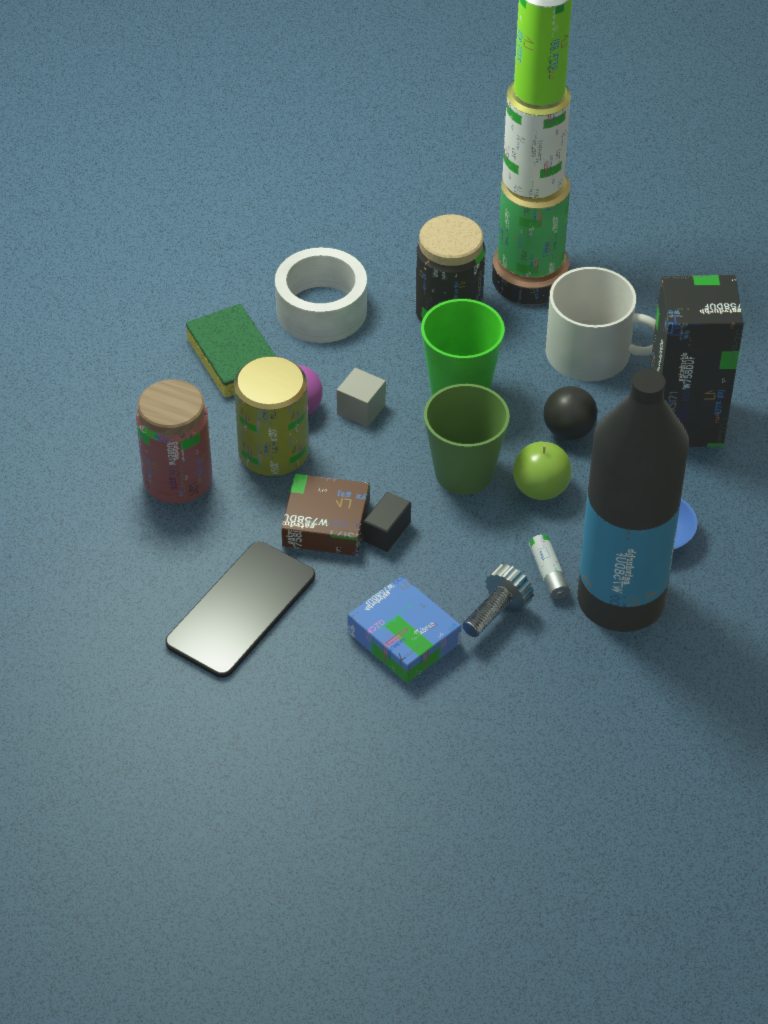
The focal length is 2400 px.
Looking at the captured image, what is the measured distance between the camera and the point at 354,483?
8.022ft

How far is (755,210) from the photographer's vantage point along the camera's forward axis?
275.8cm

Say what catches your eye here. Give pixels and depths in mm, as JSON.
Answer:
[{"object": "sponge", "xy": [227, 344], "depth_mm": 2579}, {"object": "mug", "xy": [592, 324], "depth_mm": 2631}]

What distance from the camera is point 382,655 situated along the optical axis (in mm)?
2324

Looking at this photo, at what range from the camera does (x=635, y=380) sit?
7.058ft

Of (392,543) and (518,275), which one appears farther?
(518,275)

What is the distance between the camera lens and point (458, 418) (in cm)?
248.0

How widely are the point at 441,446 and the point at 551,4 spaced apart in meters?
0.451

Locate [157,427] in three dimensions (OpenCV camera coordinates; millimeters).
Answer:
(-225, -84, 2378)

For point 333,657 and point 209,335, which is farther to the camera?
point 209,335

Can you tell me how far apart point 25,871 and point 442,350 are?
0.734m

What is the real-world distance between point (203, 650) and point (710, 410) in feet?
1.917

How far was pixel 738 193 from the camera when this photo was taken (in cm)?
277.7

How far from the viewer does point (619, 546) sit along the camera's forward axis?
2263mm

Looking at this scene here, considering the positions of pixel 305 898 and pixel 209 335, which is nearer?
pixel 305 898

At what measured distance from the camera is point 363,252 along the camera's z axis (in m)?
2.711

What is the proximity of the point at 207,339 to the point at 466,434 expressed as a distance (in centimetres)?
30.9

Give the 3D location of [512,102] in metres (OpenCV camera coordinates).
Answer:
(0.133, -0.423, 2.474)
